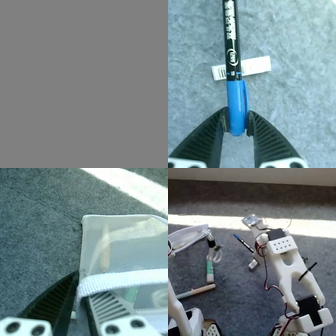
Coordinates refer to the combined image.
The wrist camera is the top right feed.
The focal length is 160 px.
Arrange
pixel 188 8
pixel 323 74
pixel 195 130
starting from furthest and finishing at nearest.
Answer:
pixel 323 74 → pixel 188 8 → pixel 195 130

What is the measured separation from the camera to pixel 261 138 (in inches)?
3.77

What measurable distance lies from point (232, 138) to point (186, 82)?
9.1 centimetres

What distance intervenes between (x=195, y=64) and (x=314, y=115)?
0.151 metres

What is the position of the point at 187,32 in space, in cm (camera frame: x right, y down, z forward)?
(-6.6, -5.3, 16.1)

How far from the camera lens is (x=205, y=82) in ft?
0.578

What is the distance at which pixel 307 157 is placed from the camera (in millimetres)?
213

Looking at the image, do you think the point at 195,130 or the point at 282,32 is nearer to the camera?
the point at 195,130

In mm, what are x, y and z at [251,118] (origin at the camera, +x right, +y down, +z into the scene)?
(0, 26, 117)

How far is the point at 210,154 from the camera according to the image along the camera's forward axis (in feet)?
0.266

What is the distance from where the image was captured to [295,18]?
0.163 meters

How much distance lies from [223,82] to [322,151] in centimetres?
15.8

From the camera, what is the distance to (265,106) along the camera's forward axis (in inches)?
7.40

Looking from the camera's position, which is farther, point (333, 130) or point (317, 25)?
point (333, 130)

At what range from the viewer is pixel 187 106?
0.601 feet

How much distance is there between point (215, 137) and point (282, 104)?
11.0 centimetres

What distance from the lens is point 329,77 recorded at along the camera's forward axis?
18.3 cm
